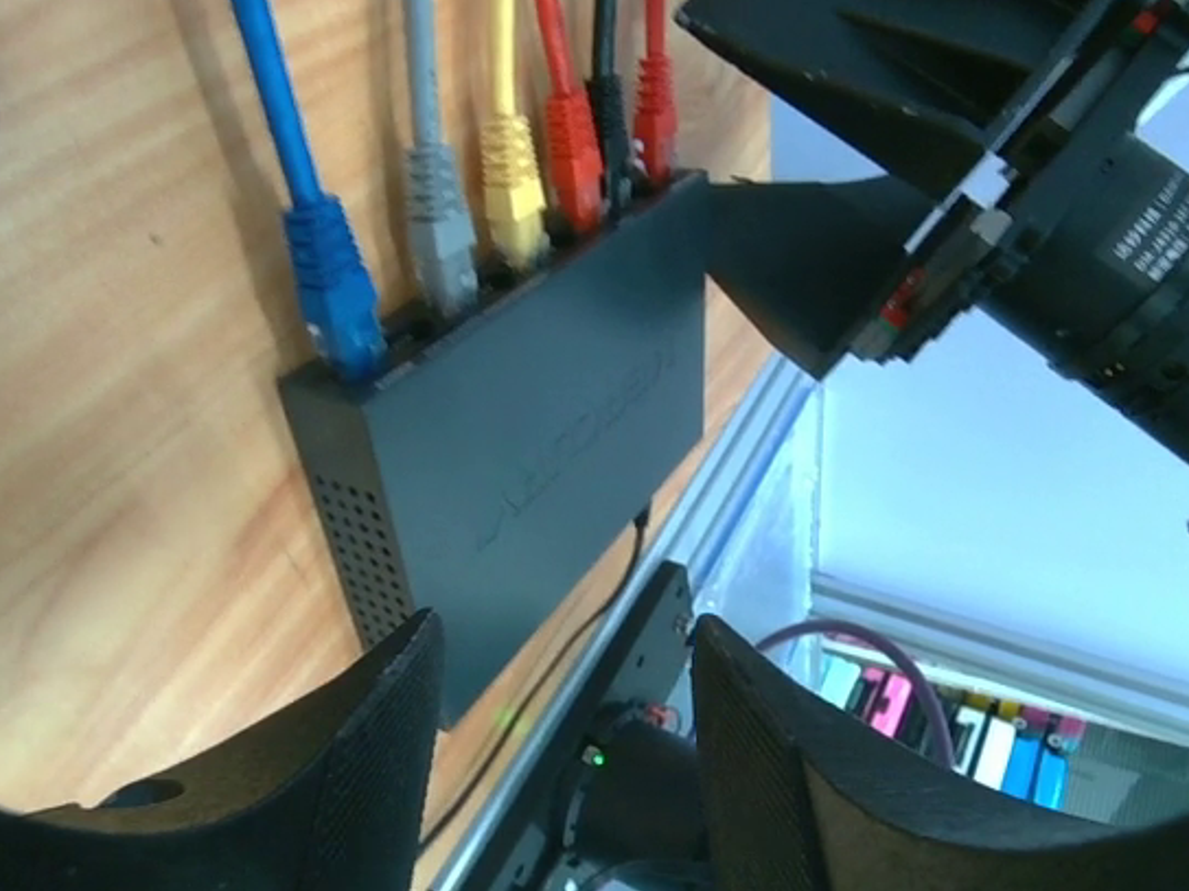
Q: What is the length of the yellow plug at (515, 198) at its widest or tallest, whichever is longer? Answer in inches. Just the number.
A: 1.4
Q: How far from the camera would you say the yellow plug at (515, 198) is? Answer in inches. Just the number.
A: 8.2
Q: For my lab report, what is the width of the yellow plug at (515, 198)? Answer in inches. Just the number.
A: 0.6
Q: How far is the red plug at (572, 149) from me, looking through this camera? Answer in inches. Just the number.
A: 8.6
